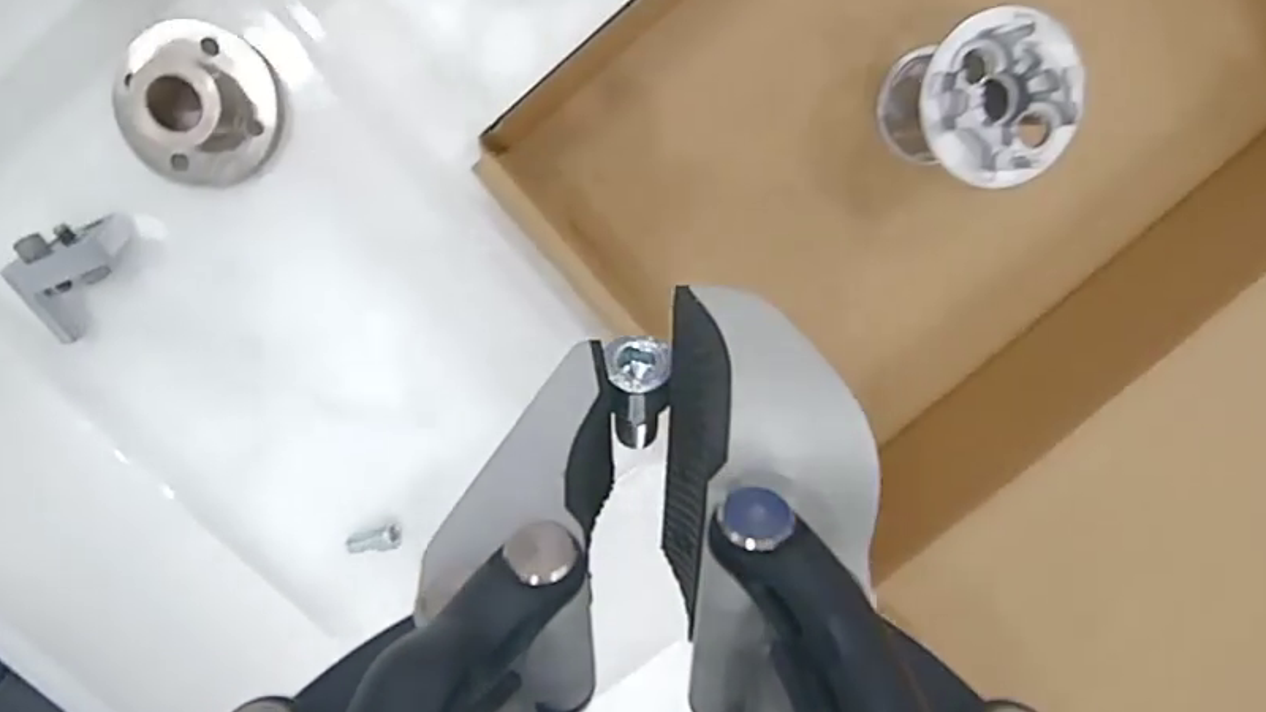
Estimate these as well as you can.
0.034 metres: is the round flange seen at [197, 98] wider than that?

yes

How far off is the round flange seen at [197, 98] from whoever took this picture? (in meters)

roughly 0.266 metres

